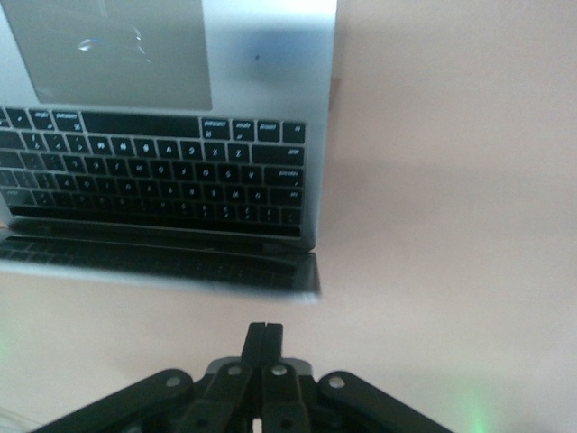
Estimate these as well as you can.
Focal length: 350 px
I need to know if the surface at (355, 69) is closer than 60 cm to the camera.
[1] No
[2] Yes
2
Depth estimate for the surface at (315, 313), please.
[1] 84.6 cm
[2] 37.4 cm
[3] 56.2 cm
2
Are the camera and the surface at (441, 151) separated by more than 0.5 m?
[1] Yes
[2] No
2
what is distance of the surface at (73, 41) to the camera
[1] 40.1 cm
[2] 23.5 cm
2
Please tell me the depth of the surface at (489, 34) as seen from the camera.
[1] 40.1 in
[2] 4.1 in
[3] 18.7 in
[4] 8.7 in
4
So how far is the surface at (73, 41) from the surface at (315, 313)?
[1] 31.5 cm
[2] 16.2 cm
1
